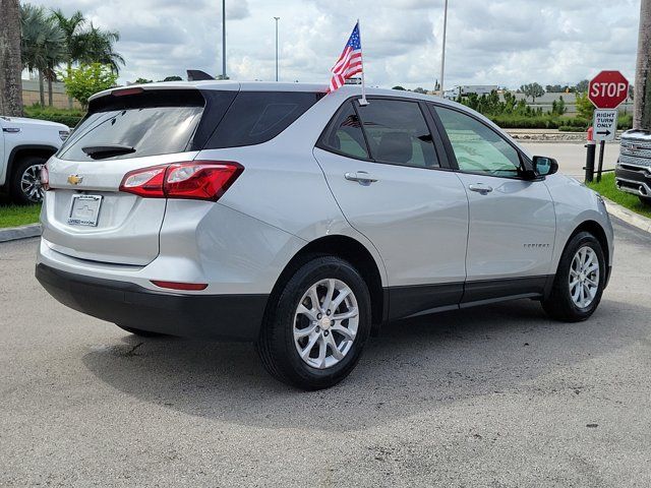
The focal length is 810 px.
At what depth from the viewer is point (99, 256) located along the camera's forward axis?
4473mm

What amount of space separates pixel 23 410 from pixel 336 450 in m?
1.70

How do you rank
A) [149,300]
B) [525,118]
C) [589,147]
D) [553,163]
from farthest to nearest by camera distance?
1. [525,118]
2. [589,147]
3. [553,163]
4. [149,300]

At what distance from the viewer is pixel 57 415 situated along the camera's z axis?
421 centimetres

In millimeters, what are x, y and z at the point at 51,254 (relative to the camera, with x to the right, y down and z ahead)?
(-1633, 64, 4840)

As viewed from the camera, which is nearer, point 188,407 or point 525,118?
point 188,407

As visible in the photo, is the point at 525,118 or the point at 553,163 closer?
the point at 553,163

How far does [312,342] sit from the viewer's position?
457 cm

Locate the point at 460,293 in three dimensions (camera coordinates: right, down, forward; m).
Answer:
(0.91, 0.33, 5.50)

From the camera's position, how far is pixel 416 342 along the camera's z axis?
583cm

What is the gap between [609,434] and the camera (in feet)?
13.3

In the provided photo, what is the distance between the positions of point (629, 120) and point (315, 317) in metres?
55.7

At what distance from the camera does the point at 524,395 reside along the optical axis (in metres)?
4.62

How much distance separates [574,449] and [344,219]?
173cm

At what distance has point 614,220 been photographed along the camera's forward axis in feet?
43.7

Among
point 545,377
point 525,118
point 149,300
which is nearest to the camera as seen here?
point 149,300

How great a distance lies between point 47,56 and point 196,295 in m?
60.9

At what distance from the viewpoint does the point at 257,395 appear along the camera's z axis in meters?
4.57

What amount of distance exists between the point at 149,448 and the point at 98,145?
1.85 metres

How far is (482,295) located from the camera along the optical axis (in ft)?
18.7

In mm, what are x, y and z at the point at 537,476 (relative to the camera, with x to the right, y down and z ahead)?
(928, 1017, 3555)

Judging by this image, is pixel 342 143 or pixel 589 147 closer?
pixel 342 143

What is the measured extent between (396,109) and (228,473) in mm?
2709
